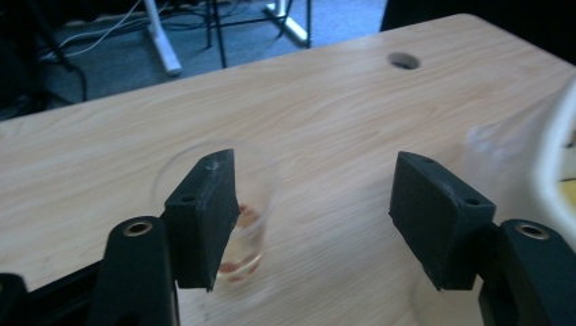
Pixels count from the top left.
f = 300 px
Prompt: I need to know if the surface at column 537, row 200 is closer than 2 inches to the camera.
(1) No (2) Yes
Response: 1

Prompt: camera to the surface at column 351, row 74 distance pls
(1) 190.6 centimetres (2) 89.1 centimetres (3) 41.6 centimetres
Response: 3

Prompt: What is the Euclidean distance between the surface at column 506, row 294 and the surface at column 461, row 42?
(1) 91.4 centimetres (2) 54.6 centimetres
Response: 2

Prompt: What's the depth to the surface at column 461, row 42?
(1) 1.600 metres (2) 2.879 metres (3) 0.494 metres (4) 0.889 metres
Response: 3

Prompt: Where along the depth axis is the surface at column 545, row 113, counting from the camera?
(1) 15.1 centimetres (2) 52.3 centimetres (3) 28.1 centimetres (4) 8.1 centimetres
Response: 1

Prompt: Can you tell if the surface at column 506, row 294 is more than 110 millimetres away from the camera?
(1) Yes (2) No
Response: 2

